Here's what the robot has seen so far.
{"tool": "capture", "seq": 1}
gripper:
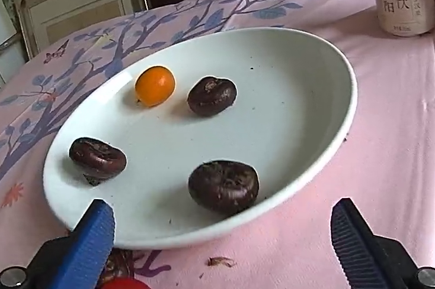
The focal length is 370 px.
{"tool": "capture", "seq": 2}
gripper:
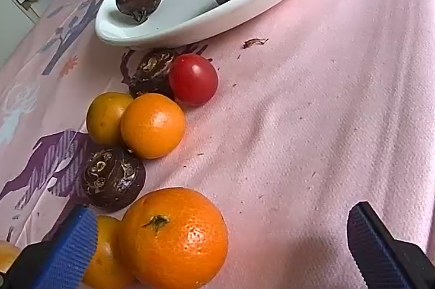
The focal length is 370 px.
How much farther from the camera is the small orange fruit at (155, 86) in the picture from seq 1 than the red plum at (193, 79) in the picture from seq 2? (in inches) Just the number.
5.2
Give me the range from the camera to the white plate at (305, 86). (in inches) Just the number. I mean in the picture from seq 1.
11.6
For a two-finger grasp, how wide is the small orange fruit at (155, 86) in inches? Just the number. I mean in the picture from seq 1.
1.7
